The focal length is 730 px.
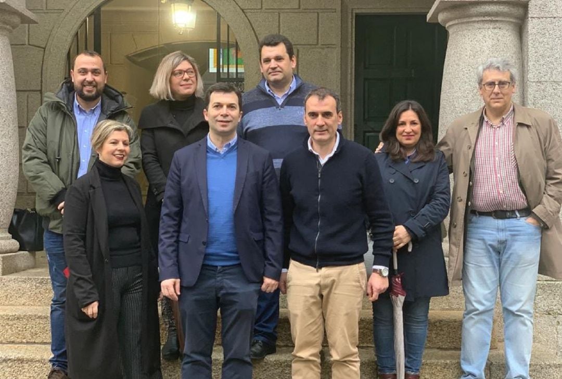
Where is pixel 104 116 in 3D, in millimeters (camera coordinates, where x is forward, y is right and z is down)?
(4750, -1152, -478)

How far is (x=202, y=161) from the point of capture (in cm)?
398

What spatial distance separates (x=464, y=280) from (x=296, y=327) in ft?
3.75

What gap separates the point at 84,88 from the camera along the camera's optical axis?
15.3ft

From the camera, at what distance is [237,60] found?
8555 millimetres

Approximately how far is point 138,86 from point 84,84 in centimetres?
543

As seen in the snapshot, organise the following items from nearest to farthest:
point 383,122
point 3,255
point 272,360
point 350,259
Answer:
point 350,259, point 272,360, point 3,255, point 383,122

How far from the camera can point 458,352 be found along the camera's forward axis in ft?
16.5

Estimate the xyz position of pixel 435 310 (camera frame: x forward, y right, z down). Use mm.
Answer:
(5465, 1165, 907)

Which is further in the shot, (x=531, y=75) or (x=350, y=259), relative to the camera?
(x=531, y=75)

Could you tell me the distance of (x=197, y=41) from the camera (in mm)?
9062

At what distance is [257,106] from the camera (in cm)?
457

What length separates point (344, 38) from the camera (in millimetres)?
8422

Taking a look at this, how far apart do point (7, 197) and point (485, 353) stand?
3977mm

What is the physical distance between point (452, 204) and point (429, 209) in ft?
0.77

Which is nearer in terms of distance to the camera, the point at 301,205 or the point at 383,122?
the point at 301,205

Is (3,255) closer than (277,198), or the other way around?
(277,198)

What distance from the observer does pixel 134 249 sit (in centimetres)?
422

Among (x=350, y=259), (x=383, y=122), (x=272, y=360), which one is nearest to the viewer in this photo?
(x=350, y=259)

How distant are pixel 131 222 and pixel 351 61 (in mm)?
4872

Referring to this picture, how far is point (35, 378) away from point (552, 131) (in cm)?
370

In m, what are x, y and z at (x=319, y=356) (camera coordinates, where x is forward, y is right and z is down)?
(4.08, 0.22, 0.94)

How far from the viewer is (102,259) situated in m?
4.09
